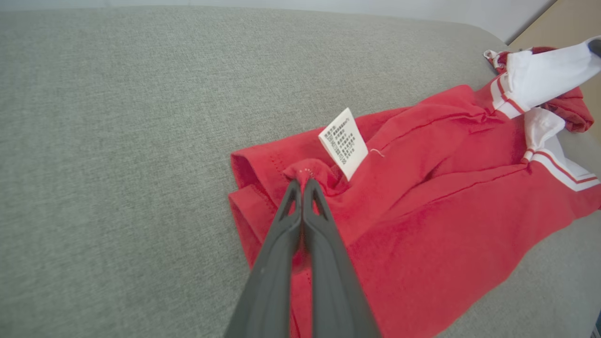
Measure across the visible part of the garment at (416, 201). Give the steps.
True size: about 15.1 cm
Edge pixels: (385, 111), (456, 316)
Size in the image = sqrt((456 - 385)^2 + (316 - 111)^2) = 217 px
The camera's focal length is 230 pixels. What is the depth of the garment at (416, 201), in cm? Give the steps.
Depth = focal length * true size / size in the image = 230 * 15.1 / 217 = 16.0 cm
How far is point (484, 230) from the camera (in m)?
0.165
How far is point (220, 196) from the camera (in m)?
0.130
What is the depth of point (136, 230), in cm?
11.1
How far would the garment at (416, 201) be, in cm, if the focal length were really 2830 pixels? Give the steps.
Depth = focal length * true size / size in the image = 2830 * 15.1 / 217 = 196.9 cm
